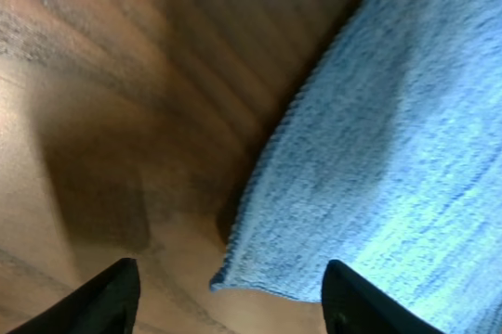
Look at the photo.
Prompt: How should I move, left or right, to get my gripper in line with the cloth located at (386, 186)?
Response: Right

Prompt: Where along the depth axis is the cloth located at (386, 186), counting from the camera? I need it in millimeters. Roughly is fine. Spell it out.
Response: One hundred thirty-five millimetres

